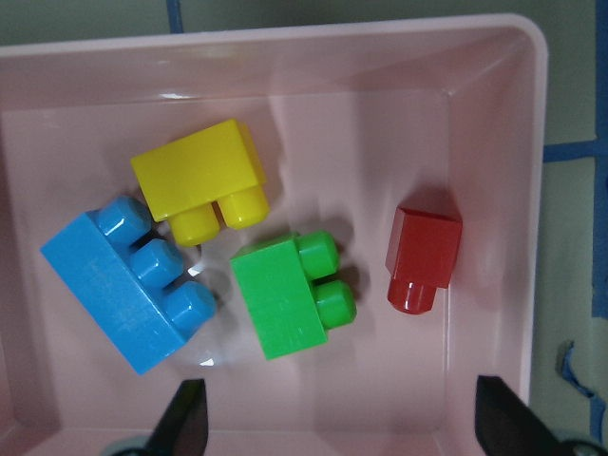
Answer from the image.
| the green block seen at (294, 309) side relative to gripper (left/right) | left |
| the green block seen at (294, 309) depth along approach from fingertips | 8.9 centimetres |
